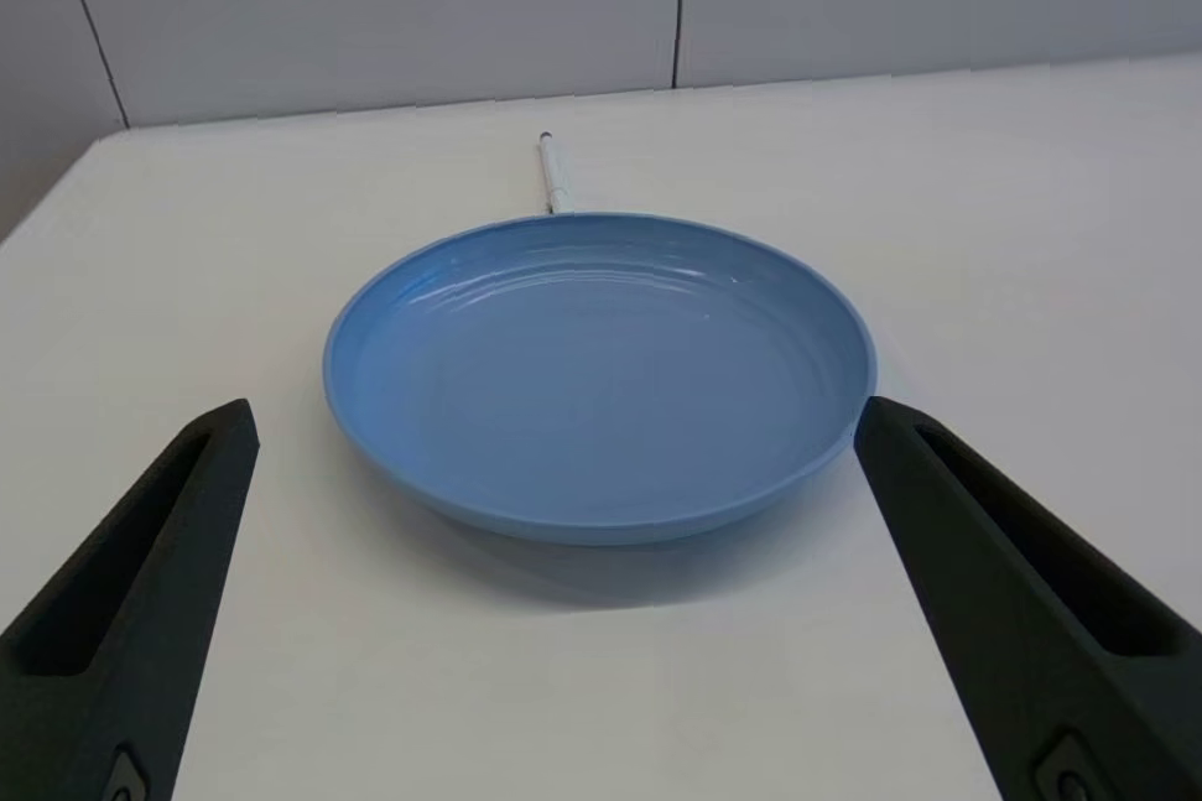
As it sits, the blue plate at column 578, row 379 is 1.2 inches tall.
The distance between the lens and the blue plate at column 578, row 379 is 12.4 inches.
